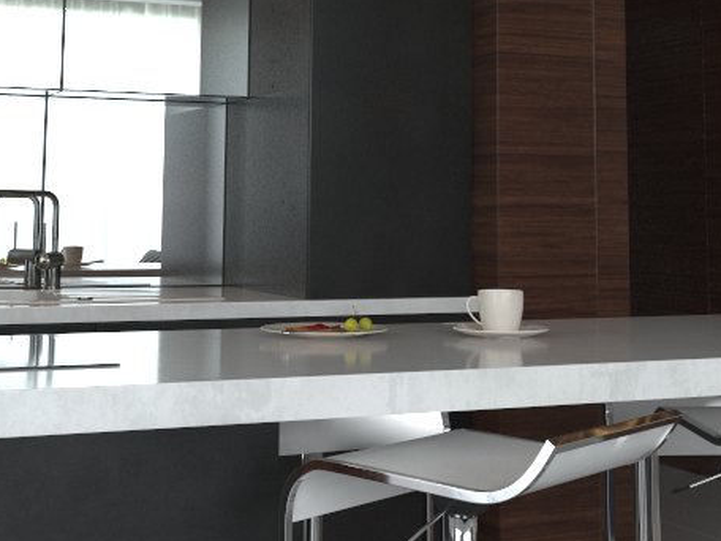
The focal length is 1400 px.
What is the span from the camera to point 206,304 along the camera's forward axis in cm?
358

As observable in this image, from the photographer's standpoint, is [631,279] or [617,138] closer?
[617,138]

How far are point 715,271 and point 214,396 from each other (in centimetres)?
375

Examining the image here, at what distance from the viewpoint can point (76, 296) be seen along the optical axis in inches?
143

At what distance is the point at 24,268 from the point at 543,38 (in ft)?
5.33

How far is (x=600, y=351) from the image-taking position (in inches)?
95.9

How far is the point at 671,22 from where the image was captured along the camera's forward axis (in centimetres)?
558

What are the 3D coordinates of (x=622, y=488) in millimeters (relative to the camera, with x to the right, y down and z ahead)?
(715, 581, 3981)

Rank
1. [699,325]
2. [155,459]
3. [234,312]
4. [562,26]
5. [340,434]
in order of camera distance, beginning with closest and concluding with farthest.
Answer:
1. [155,459]
2. [340,434]
3. [699,325]
4. [234,312]
5. [562,26]

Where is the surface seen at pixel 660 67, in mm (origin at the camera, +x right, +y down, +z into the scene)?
(1227, -824, 5662)

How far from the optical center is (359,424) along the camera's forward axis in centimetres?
257

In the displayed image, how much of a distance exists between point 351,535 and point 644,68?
2.74 m

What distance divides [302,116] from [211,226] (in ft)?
2.29

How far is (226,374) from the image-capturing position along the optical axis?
207 centimetres

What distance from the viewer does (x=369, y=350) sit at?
243cm

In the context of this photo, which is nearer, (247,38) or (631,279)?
(247,38)

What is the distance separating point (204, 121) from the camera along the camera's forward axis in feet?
14.1

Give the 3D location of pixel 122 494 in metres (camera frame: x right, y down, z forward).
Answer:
(-0.35, 0.32, 2.16)

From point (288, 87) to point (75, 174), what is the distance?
738mm

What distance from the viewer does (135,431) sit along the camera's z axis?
2.16 meters

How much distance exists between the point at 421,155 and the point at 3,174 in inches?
47.8

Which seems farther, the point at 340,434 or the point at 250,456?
the point at 340,434

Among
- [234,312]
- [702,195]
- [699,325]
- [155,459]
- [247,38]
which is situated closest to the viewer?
[155,459]
